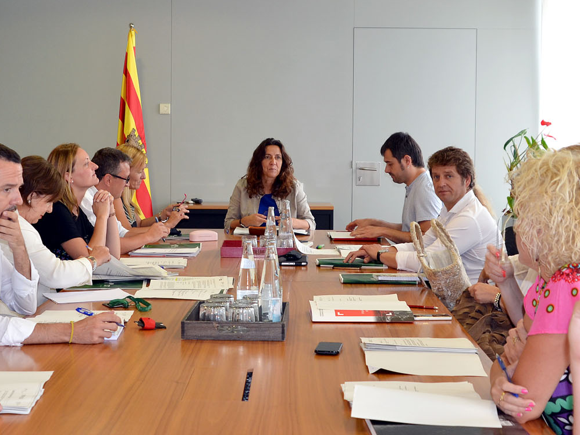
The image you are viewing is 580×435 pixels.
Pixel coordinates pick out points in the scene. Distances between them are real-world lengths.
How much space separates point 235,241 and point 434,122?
3196 mm

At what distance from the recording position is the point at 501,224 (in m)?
6.77

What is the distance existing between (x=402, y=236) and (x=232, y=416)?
3287 mm

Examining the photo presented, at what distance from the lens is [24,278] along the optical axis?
8.98 ft

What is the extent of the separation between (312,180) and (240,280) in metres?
4.49

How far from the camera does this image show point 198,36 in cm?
680

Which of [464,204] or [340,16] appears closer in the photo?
[464,204]

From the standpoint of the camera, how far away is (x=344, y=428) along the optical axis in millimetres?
1645

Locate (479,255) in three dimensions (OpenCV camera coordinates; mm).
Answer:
(865, 171, 3804)

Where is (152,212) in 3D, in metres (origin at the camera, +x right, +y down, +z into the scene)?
(-1.18, -0.04, 6.83)

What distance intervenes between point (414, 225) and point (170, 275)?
99 cm

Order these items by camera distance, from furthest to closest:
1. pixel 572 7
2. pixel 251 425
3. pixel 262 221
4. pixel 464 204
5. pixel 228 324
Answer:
pixel 572 7 → pixel 262 221 → pixel 464 204 → pixel 228 324 → pixel 251 425

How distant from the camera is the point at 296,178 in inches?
269

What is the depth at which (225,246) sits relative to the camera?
409 centimetres

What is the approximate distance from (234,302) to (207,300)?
87mm

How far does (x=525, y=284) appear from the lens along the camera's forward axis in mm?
2629

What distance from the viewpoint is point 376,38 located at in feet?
22.5

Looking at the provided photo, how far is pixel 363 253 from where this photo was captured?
3807 mm

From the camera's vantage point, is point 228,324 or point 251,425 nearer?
point 251,425

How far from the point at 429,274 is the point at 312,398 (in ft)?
4.33

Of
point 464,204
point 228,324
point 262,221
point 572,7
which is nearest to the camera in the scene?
point 228,324

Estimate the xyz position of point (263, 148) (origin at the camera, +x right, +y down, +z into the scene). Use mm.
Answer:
(-184, -470, 5498)

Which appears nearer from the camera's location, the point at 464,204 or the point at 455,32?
the point at 464,204
